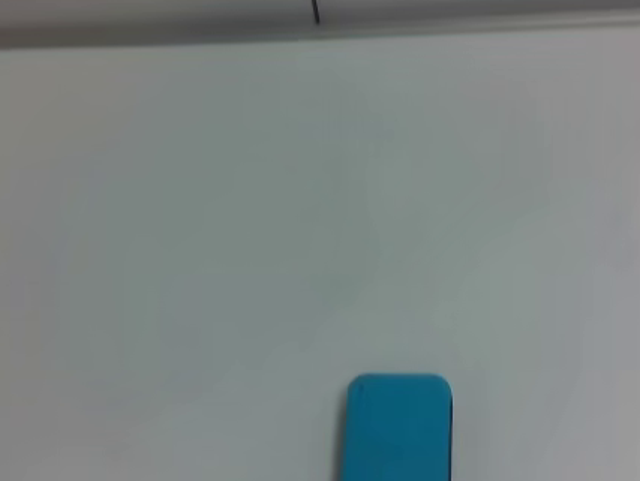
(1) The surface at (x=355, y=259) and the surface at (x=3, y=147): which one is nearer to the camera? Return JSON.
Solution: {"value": "surface at (x=355, y=259)"}
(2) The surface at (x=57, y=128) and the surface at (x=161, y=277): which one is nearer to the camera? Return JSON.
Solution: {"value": "surface at (x=161, y=277)"}
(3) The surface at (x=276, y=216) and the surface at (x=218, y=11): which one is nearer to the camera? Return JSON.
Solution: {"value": "surface at (x=276, y=216)"}
